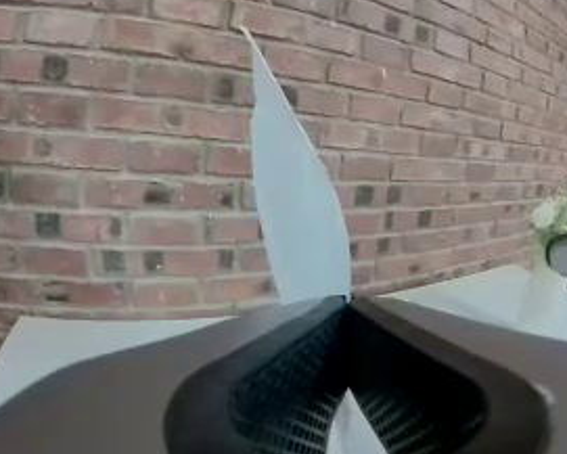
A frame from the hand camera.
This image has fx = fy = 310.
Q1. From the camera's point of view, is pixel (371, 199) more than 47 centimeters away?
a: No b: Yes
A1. b

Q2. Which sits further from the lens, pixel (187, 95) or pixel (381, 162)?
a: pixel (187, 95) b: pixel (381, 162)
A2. b

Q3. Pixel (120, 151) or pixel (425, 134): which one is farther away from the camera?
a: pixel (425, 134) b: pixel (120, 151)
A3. a

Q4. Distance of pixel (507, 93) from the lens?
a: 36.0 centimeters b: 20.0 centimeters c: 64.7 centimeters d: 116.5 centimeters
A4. c

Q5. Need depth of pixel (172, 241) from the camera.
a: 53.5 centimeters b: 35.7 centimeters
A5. a

